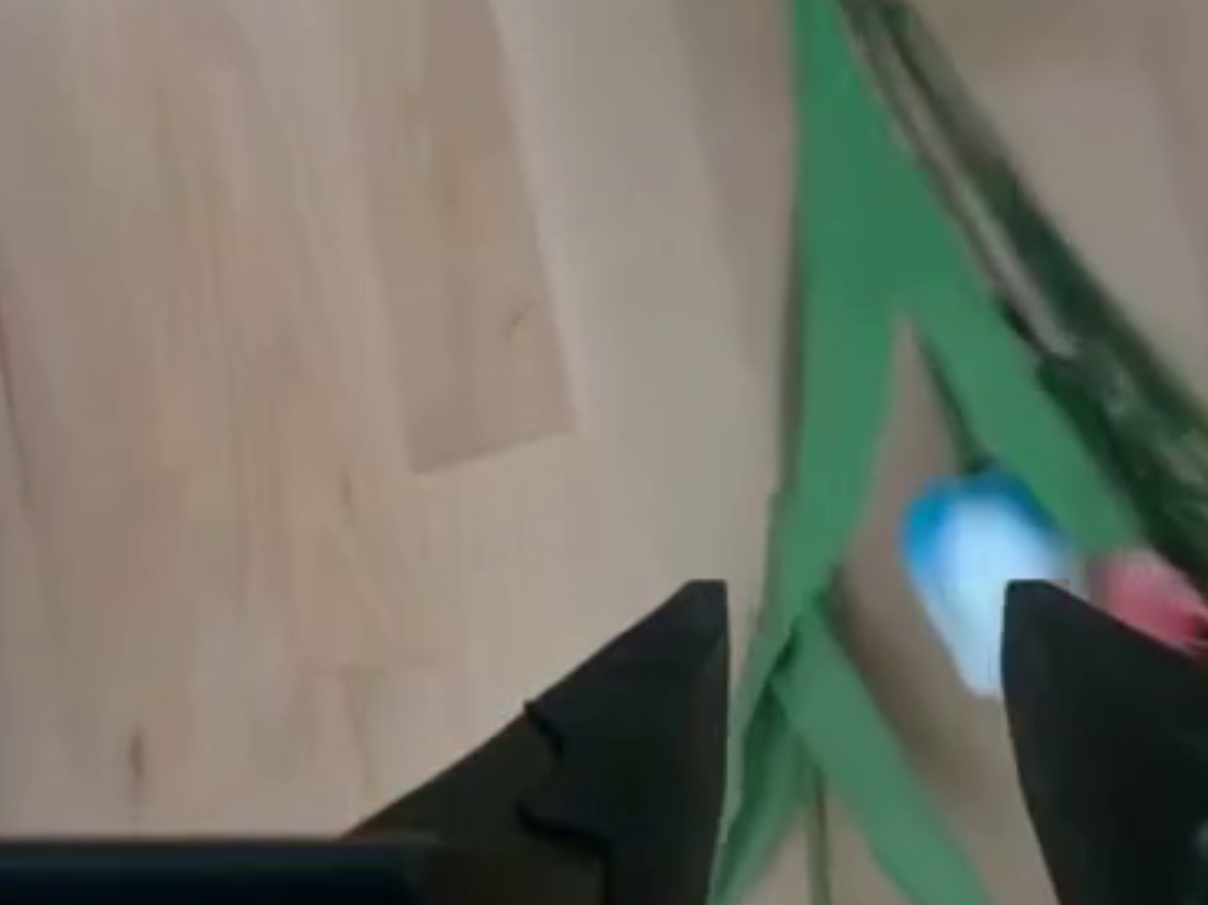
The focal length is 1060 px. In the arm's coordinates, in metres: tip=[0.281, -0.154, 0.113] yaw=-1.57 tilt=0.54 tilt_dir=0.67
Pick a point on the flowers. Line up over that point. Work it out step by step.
Flowers: at (982, 547)
Spot straight below the gripper: (1007, 562)
Error right in the image ≈ -0.005 m
Error up in the image ≈ 0.003 m
Image right, in the arm's axes = (cos(yaw), sin(yaw)) = (cos(-1.57), sin(-1.57)) = (0.001, -1.000)
Image up, in the arm's axes = (-sin(yaw), cos(yaw)) = (1.000, 0.001)
Move = error right * image right + error up * image up = -0.005 * (0.001, -1.000) + 0.003 * (1.000, 0.001) = (0.003, 0.005) m
New position = tip + move = (0.281, -0.154) + (0.003, 0.005) = (0.284, -0.149) m
Distance to move = sqrt(0.003^2 + 0.005^2) = 0.006 m
Lined up before the move (within 0.02 m)? 0.006 < 0.02, so yes
